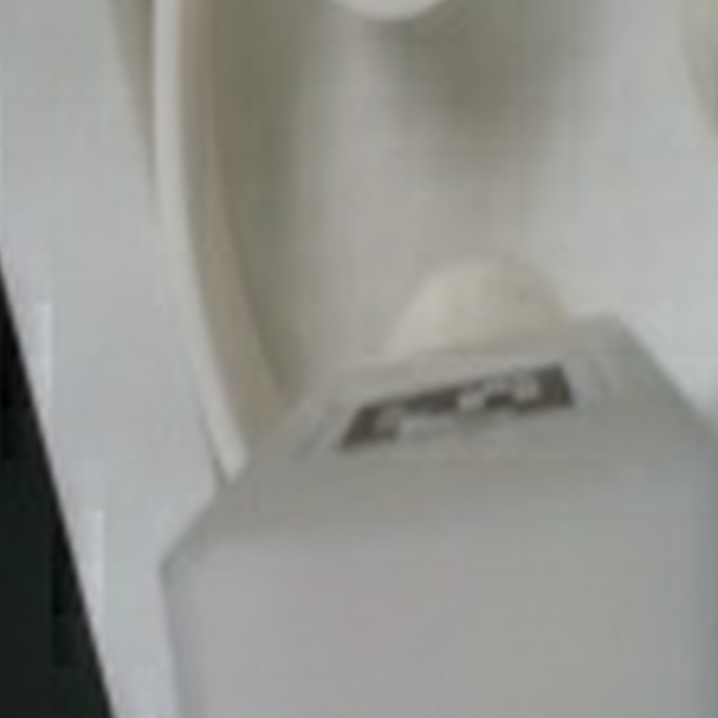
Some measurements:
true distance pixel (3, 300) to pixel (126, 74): 2.0 in
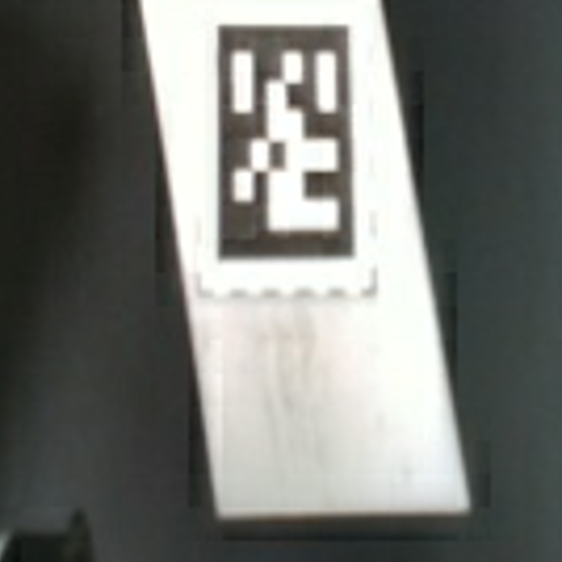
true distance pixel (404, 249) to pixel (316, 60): 0.8 in
